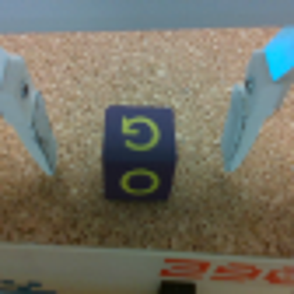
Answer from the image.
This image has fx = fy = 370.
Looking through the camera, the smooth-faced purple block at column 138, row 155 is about 17 centimeters away.
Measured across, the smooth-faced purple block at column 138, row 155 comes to 3 centimeters.
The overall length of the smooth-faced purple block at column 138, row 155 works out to 5 centimeters.
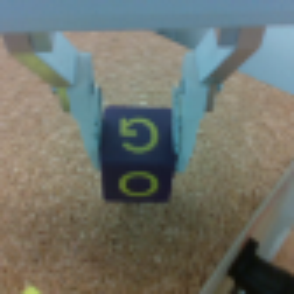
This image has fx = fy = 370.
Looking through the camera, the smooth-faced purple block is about 18 centimeters away.
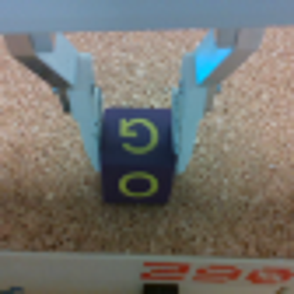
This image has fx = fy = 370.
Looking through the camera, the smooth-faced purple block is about 17 centimeters away.
